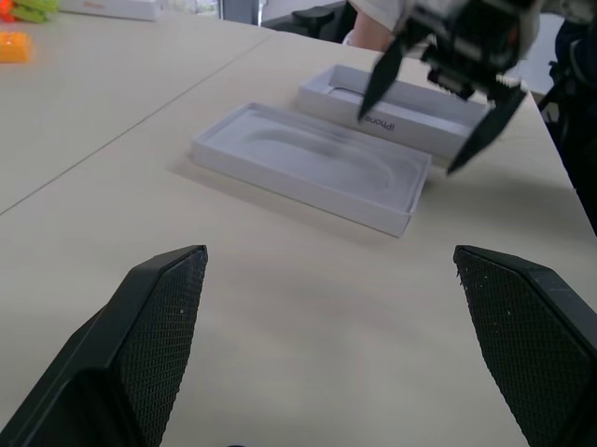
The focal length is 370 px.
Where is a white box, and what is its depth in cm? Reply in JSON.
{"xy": [366, 179], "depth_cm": 29.1}
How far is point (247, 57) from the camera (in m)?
0.48
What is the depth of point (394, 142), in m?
0.35
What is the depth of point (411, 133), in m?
0.34
